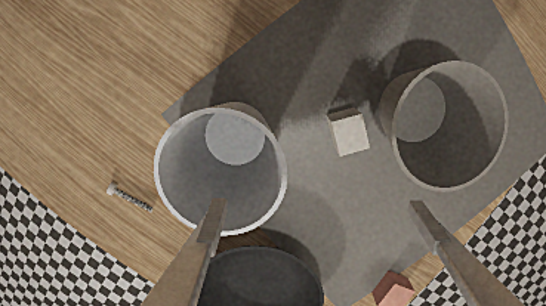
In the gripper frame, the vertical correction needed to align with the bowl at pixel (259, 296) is 17.0 cm down.
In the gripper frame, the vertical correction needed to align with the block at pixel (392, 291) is 15.7 cm down.
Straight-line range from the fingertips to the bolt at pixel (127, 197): 21.5 cm.
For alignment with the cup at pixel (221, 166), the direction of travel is left.
